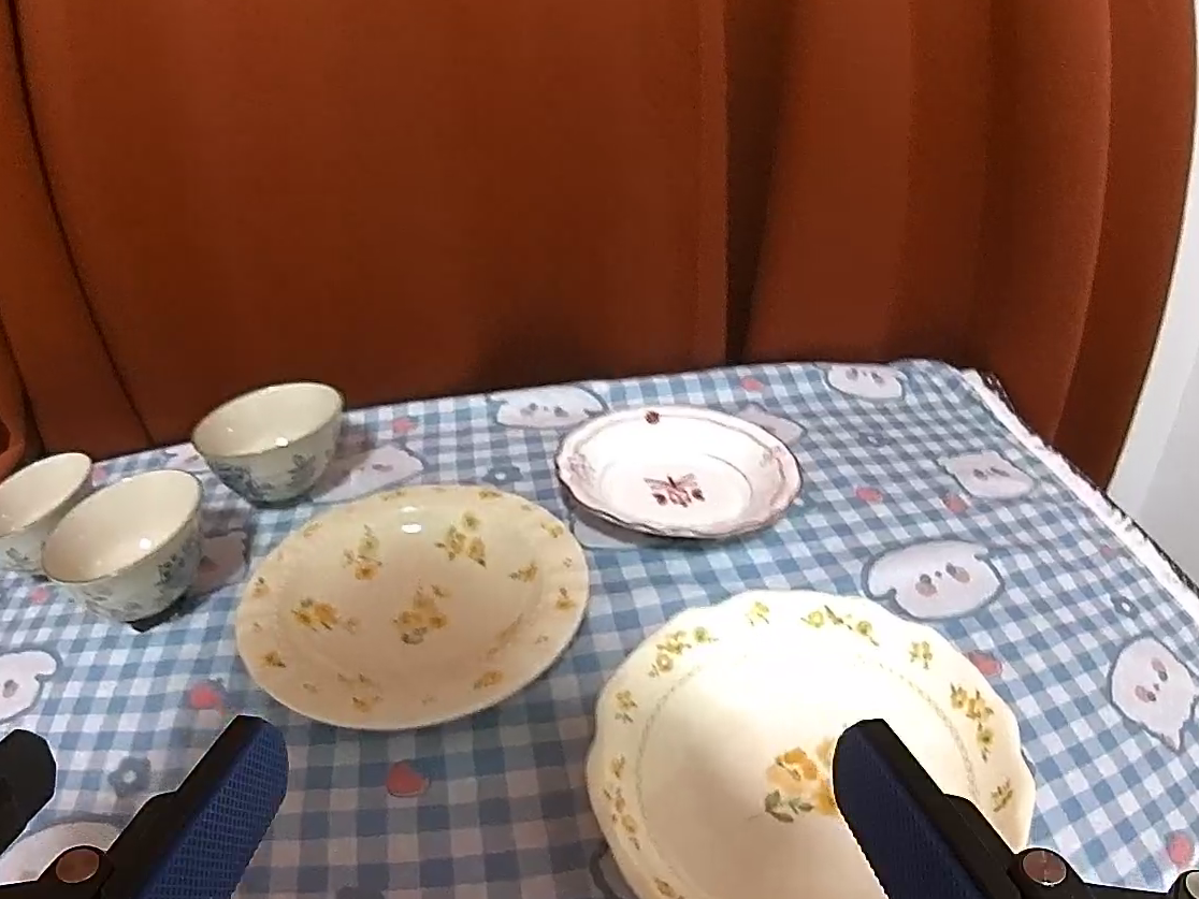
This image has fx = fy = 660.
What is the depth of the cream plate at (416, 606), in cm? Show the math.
Actual span ~ 20.2 cm
Edge pixels: (239, 652), (586, 562)
Span in the image = sqrt((586 - 239)**2 + (652 - 562)**2) = 358 px
Distance = focal length * actual span / span in the image = 660 * 20.2 / 358 = 37.2 cm
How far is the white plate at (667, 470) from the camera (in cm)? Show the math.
Actual span ~ 17.5 cm
Edge pixels: (556, 463), (801, 480)
Span in the image = sqrt((801 - 556)**2 + (480 - 463)**2) = 246 px
Distance = focal length * actual span / span in the image = 660 * 17.5 / 246 = 47.0 cm
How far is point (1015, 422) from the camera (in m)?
0.565
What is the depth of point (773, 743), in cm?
30.3
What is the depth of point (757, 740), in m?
0.304
